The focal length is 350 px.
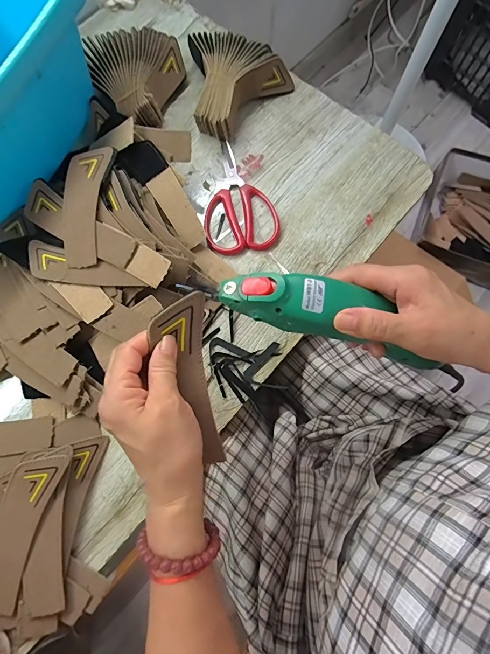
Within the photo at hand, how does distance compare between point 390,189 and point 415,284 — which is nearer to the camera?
point 415,284

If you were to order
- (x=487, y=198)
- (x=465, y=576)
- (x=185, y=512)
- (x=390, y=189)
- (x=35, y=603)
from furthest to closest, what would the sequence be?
(x=487, y=198), (x=390, y=189), (x=35, y=603), (x=185, y=512), (x=465, y=576)

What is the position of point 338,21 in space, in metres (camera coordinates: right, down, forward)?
(0.349, -1.134, 1.306)

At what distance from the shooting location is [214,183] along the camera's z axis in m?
0.501

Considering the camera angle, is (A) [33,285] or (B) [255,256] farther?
(B) [255,256]

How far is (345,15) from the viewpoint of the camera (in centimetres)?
129.7

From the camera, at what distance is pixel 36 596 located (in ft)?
1.141

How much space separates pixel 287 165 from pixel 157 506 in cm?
46.1

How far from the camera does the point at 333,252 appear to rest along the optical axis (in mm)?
468

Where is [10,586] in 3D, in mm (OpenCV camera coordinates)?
(-231, 256, 347)

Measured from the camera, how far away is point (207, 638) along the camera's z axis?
227mm

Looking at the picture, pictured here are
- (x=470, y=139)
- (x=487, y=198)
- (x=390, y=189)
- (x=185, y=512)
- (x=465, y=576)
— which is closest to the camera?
(x=465, y=576)

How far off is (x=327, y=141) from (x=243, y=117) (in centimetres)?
13.4

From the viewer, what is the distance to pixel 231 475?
0.397 metres

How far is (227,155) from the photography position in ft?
1.675

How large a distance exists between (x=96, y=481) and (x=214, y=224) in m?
0.345

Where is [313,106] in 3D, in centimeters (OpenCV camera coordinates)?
(10.4, -33.6, 53.7)

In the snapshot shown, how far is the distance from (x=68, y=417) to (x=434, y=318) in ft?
1.280

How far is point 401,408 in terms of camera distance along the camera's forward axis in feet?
1.423

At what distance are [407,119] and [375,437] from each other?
4.374ft

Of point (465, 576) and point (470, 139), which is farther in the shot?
point (470, 139)

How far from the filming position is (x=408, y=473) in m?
0.270

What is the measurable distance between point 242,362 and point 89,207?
0.254m
